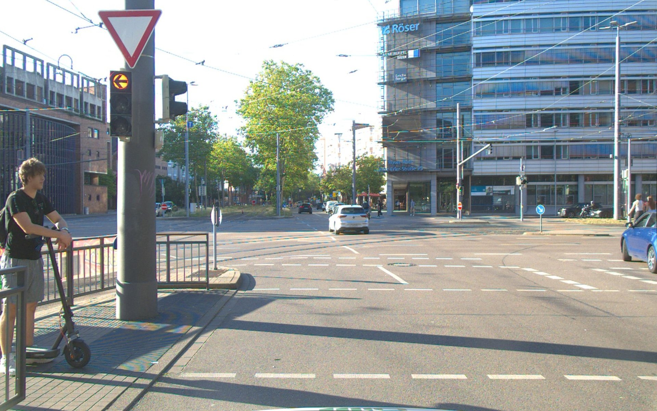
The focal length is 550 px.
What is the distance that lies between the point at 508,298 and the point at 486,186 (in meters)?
55.3

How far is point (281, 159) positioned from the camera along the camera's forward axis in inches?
2998

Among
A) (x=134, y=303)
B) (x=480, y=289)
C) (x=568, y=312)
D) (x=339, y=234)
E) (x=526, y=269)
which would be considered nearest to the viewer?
(x=134, y=303)

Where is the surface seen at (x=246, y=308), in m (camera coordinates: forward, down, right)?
(8.24, 1.52, -1.30)

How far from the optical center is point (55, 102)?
7724cm

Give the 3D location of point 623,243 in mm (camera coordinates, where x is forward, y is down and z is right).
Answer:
(15713, 1117, 8254)

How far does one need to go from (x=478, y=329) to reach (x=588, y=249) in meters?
13.5

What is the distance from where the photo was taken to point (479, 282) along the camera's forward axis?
11.2 m

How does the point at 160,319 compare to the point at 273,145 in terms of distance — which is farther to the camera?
the point at 273,145

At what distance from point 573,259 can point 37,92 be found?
75462 mm

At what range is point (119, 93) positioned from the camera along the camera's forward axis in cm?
714

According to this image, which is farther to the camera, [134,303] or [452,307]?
[452,307]

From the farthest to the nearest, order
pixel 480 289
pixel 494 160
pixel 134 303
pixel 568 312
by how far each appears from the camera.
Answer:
pixel 494 160
pixel 480 289
pixel 568 312
pixel 134 303

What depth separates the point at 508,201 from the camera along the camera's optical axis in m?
62.0

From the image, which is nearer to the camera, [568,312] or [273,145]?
[568,312]

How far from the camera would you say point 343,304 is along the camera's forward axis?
862 cm

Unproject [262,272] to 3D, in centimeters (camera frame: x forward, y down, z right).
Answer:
(1261, 152, -164)

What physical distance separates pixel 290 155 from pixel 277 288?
68.6 metres

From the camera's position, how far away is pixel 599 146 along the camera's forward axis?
5898 cm

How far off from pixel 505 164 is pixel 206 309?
55993 mm

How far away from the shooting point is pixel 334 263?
1425 centimetres

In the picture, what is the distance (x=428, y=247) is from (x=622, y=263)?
6.27 metres

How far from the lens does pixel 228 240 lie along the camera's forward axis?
23.9m
